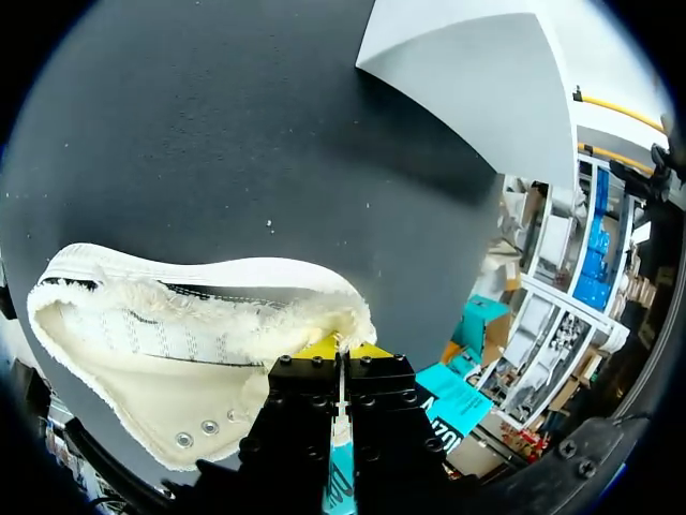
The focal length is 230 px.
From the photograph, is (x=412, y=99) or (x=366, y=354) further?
(x=412, y=99)

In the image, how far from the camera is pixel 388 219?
20.1 cm

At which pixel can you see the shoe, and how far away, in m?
(183,343), 0.121 m

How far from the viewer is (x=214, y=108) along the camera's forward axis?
10.2 centimetres

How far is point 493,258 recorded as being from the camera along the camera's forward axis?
136.3 cm

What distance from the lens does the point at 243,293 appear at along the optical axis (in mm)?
147

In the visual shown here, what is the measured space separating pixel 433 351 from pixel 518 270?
1621mm

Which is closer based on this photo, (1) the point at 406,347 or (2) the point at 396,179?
(2) the point at 396,179

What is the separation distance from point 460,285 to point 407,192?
0.692ft

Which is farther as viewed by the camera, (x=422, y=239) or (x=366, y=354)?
(x=422, y=239)

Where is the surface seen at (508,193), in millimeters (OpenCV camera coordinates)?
(1466, -531, 1555)

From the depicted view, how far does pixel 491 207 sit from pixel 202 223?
38.7 cm

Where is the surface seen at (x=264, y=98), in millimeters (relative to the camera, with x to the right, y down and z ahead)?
(-51, -101, 115)

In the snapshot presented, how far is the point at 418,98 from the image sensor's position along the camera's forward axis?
16.2 cm

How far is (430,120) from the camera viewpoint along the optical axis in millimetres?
187

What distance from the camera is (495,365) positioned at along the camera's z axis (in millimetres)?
1532

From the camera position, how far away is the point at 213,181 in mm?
119

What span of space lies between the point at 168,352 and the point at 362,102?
9.29 inches
